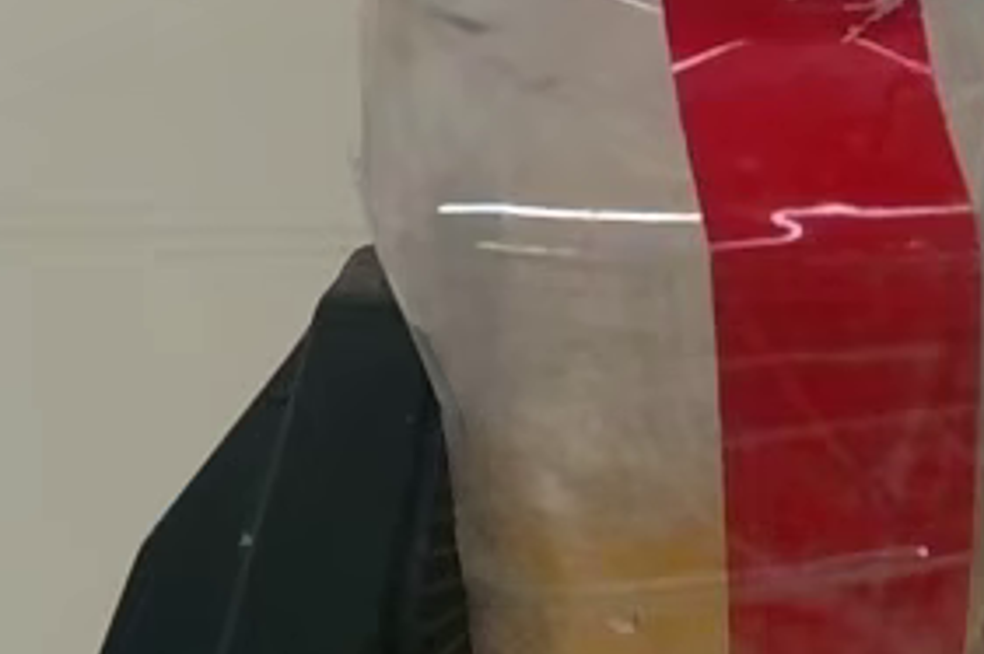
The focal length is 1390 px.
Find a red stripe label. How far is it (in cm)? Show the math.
Position in the image: (831, 190)
Edge pixels: (723, 446), (974, 431)
Apparent span = sqrt((974 - 723)**2 + (446 - 431)**2) = 251 px
True span ~ 1.1 cm
Depth = focal length * true span / apparent span = 1390 * 1.1 / 251 = 6.1 cm
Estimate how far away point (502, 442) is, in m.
0.065
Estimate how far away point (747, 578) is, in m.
0.063
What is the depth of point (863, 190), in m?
0.061
